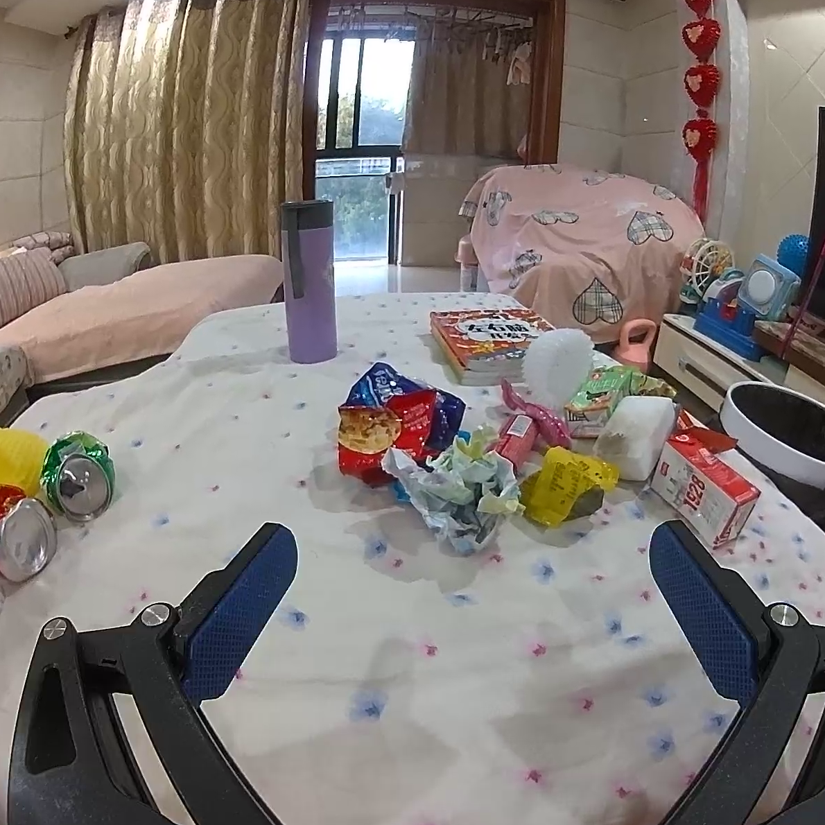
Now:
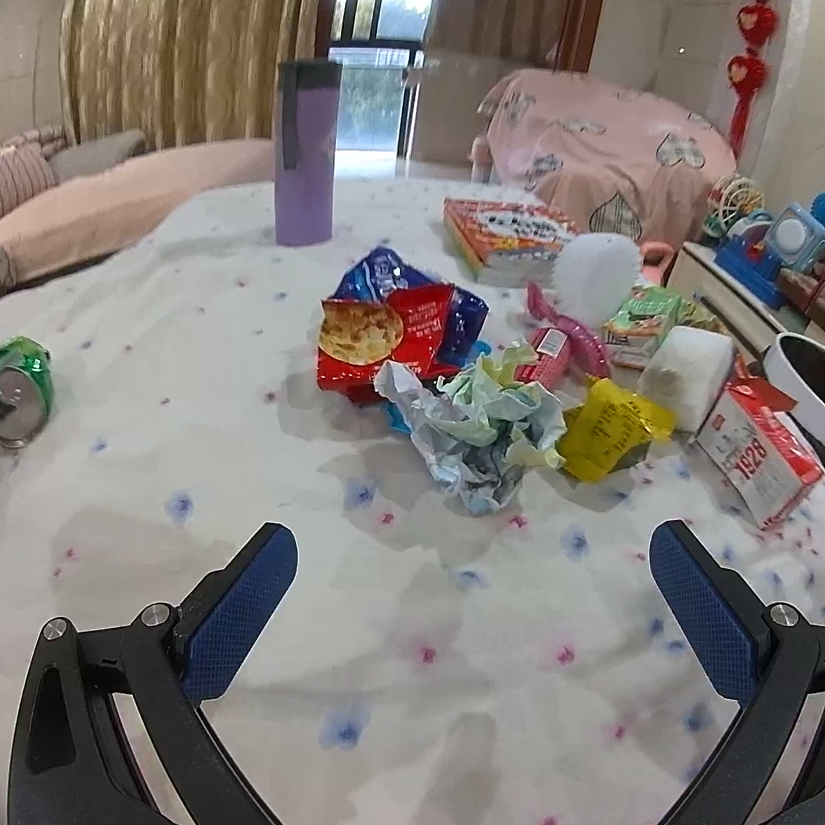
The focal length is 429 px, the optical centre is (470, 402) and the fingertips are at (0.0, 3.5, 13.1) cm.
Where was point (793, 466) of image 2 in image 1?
[727, 491]
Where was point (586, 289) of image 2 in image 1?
[549, 379]
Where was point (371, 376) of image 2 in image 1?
[379, 460]
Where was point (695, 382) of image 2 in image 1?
[638, 439]
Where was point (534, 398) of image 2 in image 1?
[492, 462]
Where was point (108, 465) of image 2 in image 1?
[169, 535]
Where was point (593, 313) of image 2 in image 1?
[556, 398]
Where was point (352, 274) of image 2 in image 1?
[358, 386]
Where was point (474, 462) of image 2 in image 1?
[460, 517]
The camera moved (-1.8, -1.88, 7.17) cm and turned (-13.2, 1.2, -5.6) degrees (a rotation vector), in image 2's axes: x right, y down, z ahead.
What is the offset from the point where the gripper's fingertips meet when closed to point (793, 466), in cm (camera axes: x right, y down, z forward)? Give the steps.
Match in image 1: (727, 491)
Lens distortion: too large to triangulate
Estimated depth ≈ 19.2 cm
Right of the camera ≈ 18.6 cm
Down from the camera ≈ 3.7 cm
Offset = (right, down, depth) − fingertips = (18.6, 3.7, 19.2) − (0.0, 3.5, 13.1) = (18.6, 0.2, 6.1) cm
Between the fingers? no
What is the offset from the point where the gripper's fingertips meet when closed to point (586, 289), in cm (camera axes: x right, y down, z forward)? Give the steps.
Match in image 1: (549, 379)
Lens distortion: too large to triangulate
Estimated depth ≈ 32.5 cm
Right of the camera ≈ 9.3 cm
Down from the camera ≈ -9.0 cm
Offset = (right, down, depth) − fingertips = (9.3, -9.0, 32.5) − (0.0, 3.5, 13.1) = (9.3, -12.5, 19.4) cm
Between the fingers? no
